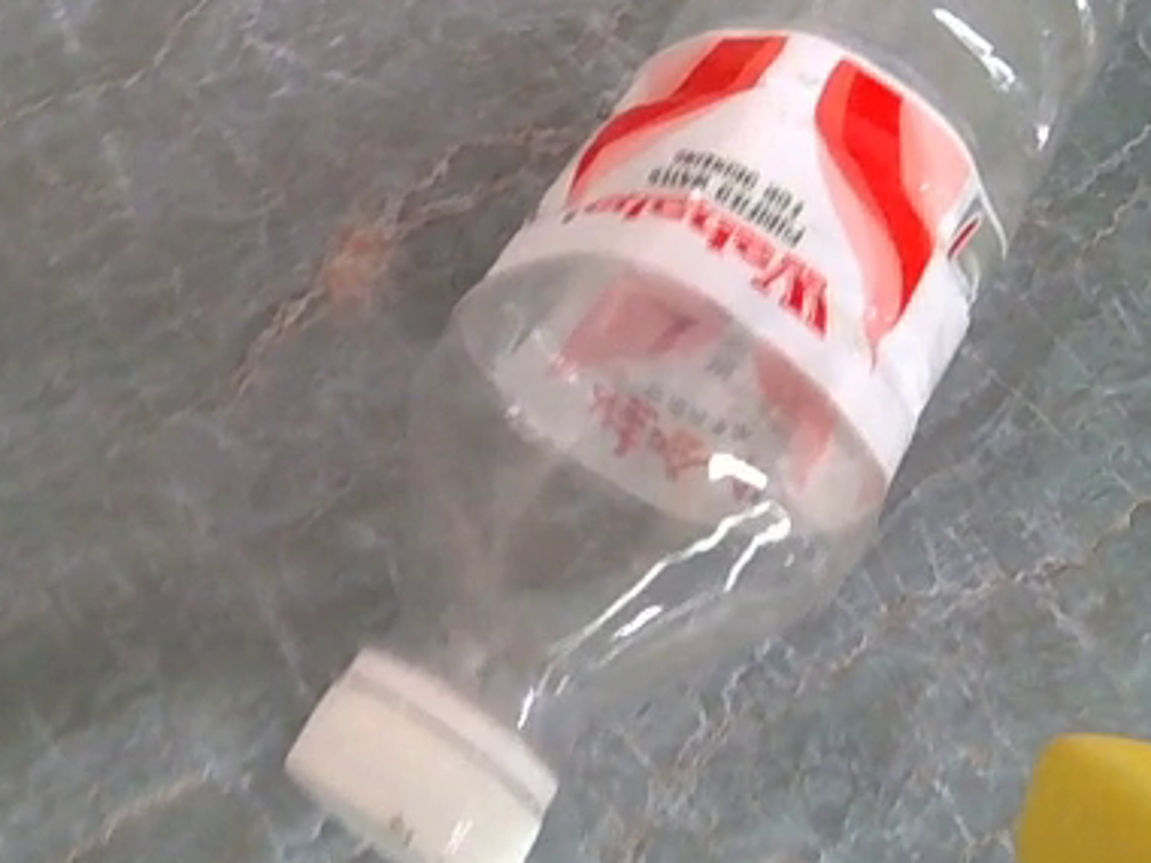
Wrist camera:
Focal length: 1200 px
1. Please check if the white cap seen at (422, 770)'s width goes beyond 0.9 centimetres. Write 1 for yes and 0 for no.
1
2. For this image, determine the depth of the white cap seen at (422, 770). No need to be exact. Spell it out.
Fourteen centimetres
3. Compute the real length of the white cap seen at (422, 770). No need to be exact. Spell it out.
Three centimetres
